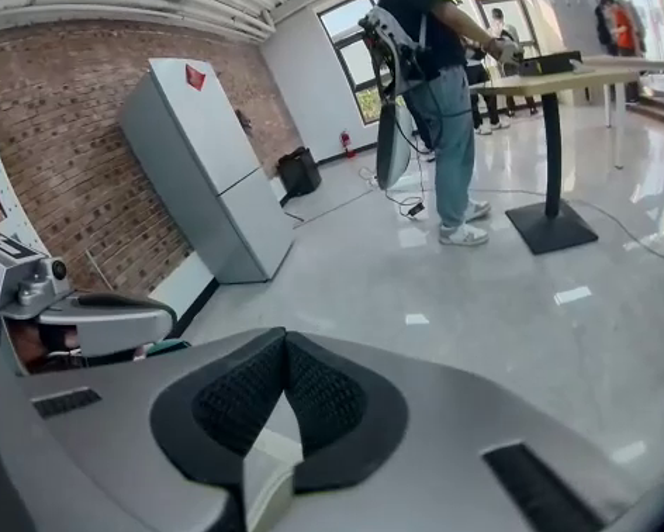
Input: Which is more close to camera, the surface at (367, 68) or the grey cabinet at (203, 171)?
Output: The grey cabinet at (203, 171).
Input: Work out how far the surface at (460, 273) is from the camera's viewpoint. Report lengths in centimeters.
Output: Approx. 94.2 centimeters.
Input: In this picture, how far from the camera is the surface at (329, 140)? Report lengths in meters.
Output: Approx. 3.272 meters.
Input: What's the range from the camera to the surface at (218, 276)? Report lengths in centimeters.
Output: Approx. 149.7 centimeters.
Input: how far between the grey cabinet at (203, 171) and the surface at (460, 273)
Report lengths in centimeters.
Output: Approx. 135.6 centimeters.
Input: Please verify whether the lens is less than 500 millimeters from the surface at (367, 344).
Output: No.
